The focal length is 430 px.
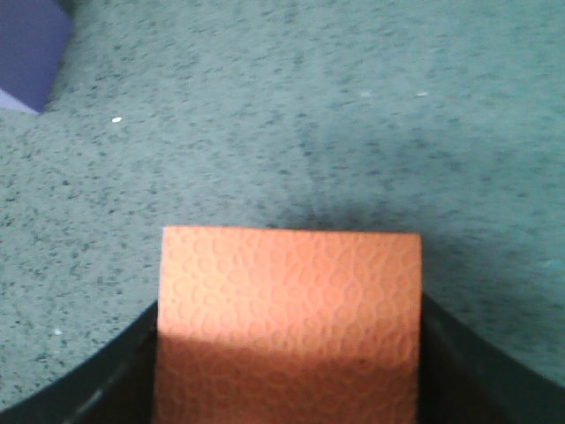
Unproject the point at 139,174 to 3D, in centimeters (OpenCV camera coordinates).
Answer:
(-7.3, -1.4, 22.6)

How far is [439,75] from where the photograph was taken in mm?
219

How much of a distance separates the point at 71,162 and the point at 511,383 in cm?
22.5

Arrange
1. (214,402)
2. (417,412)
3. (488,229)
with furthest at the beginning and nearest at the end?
(488,229), (214,402), (417,412)

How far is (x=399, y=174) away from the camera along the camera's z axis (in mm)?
210

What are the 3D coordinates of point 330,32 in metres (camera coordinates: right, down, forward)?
(0.027, -0.090, 0.232)

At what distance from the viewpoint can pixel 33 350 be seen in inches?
8.34

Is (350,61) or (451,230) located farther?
(350,61)

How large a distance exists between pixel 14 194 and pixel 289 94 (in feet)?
0.51

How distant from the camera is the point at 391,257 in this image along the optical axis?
9.5cm

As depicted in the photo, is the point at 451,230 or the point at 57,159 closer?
the point at 451,230

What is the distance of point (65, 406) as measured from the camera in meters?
0.07

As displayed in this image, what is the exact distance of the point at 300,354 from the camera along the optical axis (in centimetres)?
9.1

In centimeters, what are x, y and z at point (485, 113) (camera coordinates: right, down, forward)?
(9.9, -4.3, 21.1)

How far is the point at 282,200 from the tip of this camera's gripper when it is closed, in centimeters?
10.2

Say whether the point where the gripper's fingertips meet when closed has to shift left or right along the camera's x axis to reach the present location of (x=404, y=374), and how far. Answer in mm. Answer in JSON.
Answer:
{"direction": "right", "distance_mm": 18}

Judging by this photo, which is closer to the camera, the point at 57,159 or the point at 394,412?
the point at 394,412

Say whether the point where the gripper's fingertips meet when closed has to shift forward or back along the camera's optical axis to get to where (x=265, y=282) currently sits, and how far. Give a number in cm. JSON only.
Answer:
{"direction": "back", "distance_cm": 2.0}

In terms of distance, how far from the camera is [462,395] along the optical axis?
6.7 centimetres

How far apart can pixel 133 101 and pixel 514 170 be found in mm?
195

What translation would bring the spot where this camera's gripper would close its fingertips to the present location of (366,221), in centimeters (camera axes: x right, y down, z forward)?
(3.8, -2.3, 9.0)

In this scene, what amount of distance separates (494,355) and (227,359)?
0.171 ft

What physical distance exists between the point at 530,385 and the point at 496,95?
0.585ft

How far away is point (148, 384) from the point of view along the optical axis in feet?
0.24

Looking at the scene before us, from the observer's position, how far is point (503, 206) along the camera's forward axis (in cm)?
20.0

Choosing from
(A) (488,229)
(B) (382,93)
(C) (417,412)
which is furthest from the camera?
(B) (382,93)

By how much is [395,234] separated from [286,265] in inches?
0.98
